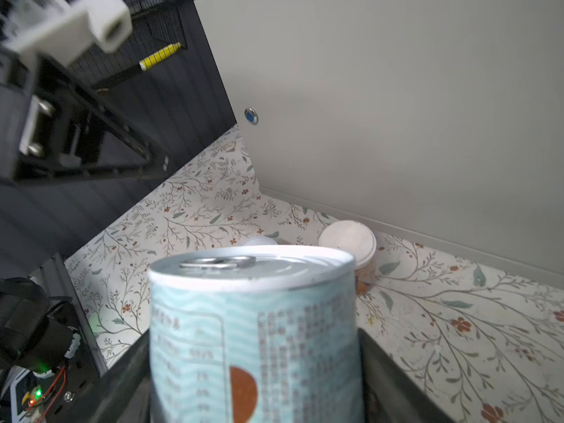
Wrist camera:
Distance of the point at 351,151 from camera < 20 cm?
Nope

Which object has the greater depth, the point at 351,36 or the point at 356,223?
The point at 356,223

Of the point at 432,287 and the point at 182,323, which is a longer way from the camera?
The point at 432,287

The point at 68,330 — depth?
35.1 cm

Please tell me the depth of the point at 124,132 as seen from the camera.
13.4 cm

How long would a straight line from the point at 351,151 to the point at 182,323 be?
30.5 cm

